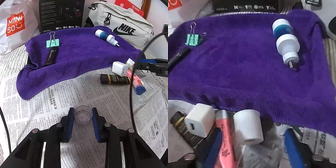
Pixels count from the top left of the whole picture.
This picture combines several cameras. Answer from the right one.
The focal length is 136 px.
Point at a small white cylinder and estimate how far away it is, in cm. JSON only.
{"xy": [248, 127], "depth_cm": 13.0}
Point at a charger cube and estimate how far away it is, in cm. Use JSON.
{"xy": [200, 122], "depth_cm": 13.4}
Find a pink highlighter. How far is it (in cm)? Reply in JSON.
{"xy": [226, 144], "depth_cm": 13.8}
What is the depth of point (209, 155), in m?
0.077
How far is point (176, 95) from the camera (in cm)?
18.1
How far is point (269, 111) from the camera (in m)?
0.142
